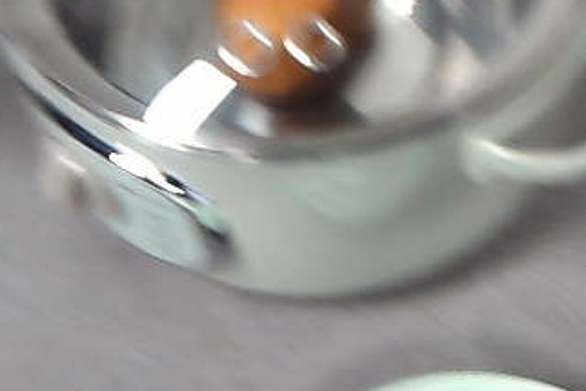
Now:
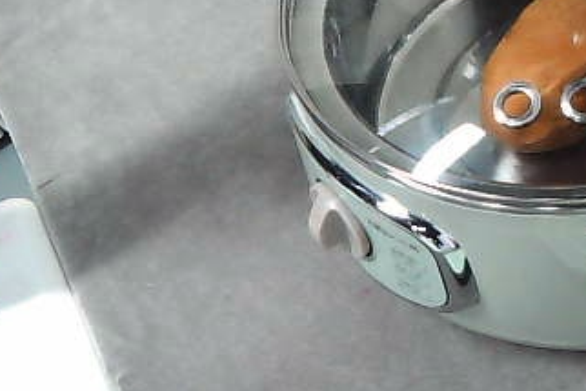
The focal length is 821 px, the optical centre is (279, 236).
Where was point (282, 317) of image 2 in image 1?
[30, 290]
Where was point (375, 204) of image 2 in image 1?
[117, 161]
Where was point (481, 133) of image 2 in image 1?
[218, 80]
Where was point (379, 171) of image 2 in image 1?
[117, 125]
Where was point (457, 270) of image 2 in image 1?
[214, 227]
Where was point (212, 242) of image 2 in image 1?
out of view
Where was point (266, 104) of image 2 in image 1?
out of view
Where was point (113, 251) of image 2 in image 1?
out of view
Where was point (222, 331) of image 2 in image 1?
out of view
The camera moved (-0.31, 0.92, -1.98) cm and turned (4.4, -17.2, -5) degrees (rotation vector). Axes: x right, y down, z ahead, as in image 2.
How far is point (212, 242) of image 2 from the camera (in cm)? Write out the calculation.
Same point in image 1: out of view, so can't triangulate
Estimated depth ~ 48.6 cm
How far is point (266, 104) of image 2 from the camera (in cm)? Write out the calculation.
Same point in image 1: out of view, so can't triangulate
Estimated depth ~ 52.9 cm
